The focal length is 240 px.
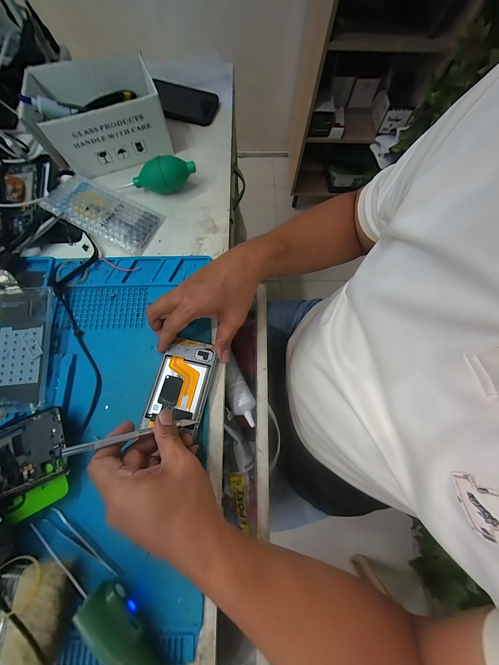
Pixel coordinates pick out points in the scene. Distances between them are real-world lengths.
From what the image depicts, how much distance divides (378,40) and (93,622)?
131.5 centimetres

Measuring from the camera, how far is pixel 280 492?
491mm

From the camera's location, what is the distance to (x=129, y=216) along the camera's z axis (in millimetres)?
394

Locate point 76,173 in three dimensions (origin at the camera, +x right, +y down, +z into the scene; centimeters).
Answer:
(-30.9, -28.4, 42.8)

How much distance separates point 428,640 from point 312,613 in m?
0.098

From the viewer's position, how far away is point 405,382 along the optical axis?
8.48 inches

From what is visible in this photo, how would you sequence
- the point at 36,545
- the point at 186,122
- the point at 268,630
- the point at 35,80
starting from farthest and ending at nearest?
the point at 186,122 → the point at 35,80 → the point at 36,545 → the point at 268,630

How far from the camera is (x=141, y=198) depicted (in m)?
0.418

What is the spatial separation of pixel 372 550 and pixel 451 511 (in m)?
1.055

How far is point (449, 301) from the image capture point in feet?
0.574

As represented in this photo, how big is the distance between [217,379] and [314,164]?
119.6 cm

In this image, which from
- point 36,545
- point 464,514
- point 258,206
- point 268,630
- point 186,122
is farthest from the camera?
point 258,206

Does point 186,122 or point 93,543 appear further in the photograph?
point 186,122

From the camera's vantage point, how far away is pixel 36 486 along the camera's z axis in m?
0.276

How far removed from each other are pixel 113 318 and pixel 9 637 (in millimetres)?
337

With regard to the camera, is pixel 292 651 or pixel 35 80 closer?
pixel 292 651

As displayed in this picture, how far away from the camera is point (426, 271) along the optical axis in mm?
191

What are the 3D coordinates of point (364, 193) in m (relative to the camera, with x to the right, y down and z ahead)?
(0.157, -0.190, 0.327)

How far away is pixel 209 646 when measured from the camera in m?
0.251

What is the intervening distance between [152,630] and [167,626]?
15 millimetres

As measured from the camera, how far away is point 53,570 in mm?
248

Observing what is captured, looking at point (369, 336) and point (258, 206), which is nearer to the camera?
point (369, 336)

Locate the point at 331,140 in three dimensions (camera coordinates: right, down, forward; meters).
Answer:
(0.332, -0.778, 0.969)
